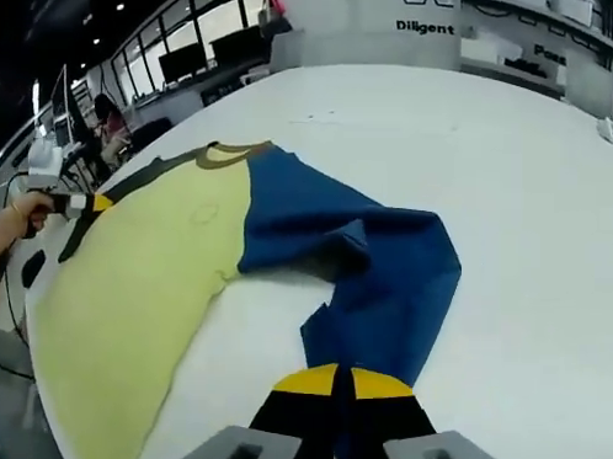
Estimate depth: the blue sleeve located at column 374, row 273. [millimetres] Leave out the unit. 161
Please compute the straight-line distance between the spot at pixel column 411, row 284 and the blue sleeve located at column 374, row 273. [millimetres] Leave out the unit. 25
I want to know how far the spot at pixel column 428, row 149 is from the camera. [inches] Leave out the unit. 10.9
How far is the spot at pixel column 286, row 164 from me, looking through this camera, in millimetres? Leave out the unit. 297
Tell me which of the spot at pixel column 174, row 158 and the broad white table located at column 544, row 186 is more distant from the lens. spot at pixel column 174, row 158
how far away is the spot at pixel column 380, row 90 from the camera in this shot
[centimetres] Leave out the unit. 49.7
